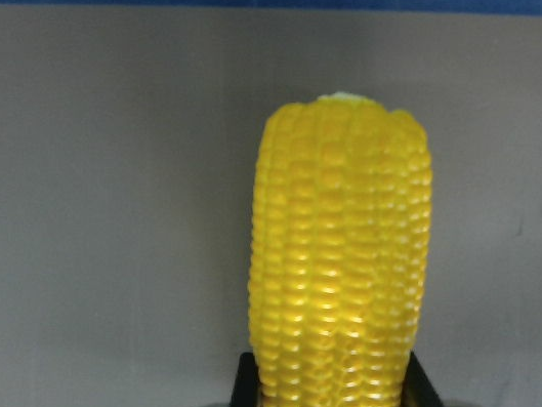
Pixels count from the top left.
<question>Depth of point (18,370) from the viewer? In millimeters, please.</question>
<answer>168 mm</answer>
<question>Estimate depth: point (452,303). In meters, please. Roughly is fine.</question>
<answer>0.17 m</answer>
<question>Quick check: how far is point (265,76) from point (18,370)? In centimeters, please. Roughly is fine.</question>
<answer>13 cm</answer>
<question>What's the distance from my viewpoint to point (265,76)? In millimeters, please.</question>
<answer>161 mm</answer>
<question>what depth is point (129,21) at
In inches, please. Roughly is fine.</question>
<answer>6 in</answer>
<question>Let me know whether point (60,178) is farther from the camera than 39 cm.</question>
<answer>no</answer>
